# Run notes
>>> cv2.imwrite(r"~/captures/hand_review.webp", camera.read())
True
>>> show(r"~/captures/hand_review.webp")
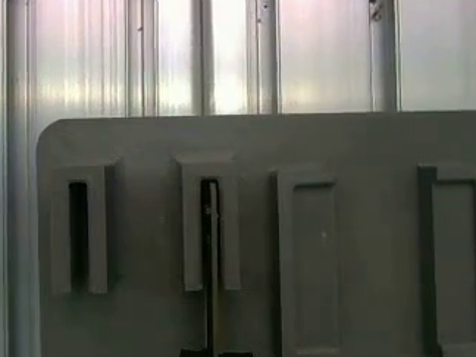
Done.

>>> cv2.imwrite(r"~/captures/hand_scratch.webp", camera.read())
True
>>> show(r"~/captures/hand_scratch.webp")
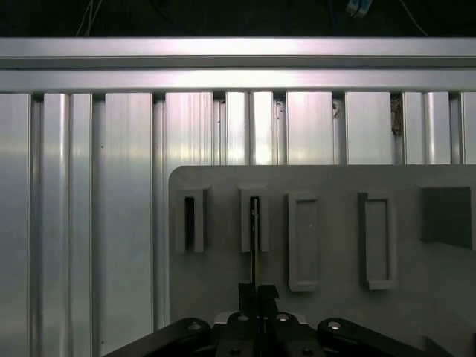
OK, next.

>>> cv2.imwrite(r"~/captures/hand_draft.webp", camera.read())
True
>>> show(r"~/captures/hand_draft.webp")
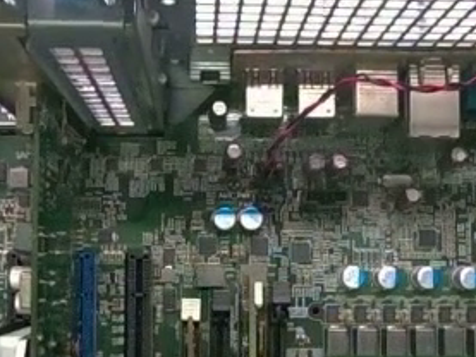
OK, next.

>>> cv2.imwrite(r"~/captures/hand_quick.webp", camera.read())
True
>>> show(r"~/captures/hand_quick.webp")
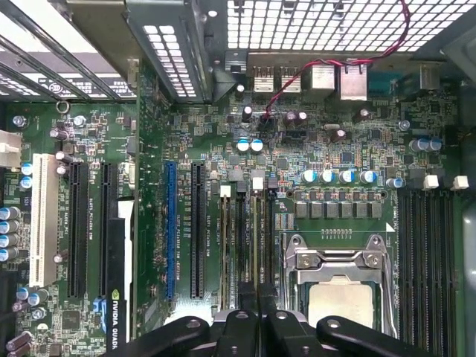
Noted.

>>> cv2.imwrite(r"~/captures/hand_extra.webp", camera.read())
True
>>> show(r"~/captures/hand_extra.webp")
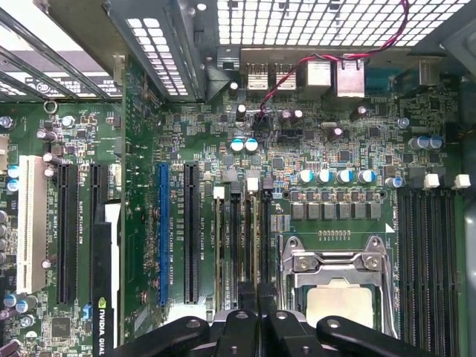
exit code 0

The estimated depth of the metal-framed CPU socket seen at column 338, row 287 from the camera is 0.19 meters.
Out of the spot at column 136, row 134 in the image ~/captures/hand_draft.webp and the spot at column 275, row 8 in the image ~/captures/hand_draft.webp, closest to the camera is the spot at column 275, row 8 in the image ~/captures/hand_draft.webp.
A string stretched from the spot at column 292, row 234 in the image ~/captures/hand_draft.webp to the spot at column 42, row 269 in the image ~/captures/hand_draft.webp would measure 0.10 meters.
